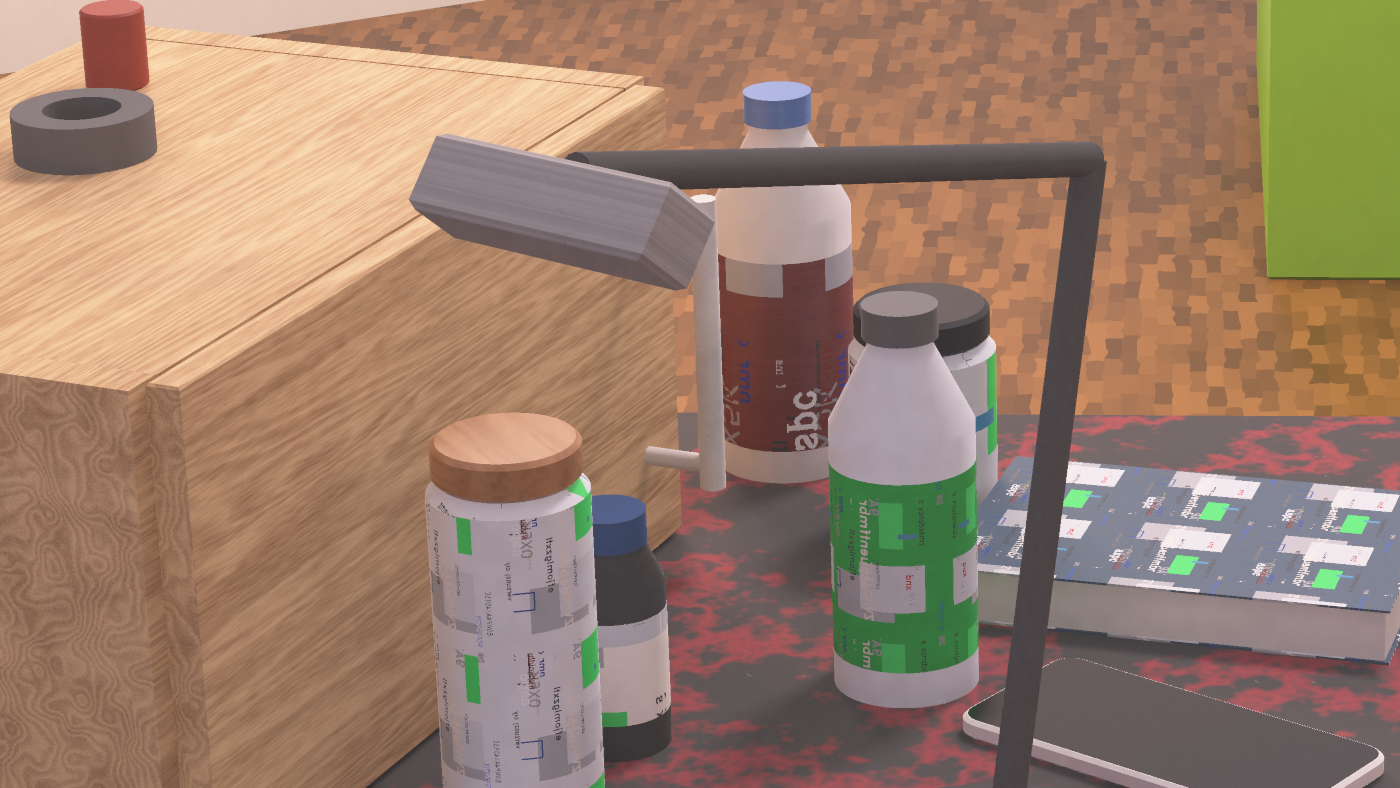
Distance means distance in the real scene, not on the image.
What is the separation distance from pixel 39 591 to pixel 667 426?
15.35 inches

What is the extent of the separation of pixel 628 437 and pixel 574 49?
3136 millimetres

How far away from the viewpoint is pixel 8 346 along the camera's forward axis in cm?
149.8

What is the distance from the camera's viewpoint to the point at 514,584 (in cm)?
151.6

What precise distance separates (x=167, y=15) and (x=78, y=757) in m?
3.493

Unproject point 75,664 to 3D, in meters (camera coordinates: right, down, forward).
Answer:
(-0.221, 0.096, 1.501)

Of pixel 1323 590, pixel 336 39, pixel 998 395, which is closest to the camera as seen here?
pixel 1323 590

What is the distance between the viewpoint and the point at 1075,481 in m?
1.818

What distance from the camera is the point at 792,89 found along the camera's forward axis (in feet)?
6.104

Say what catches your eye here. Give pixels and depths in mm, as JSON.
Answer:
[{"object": "cylinder", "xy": [114, 45], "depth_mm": 1782}, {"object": "jar", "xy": [514, 604], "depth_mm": 1519}]

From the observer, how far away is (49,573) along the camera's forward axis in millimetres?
1492

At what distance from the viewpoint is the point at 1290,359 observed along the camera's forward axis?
3848mm

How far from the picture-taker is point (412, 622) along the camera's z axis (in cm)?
162.6

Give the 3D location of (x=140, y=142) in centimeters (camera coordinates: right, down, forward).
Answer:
(-22.3, -10.0, 169.4)

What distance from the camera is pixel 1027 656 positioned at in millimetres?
1476

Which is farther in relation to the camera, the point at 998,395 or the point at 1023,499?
the point at 998,395

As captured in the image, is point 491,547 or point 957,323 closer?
point 491,547

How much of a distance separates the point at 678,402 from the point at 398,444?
220.3cm
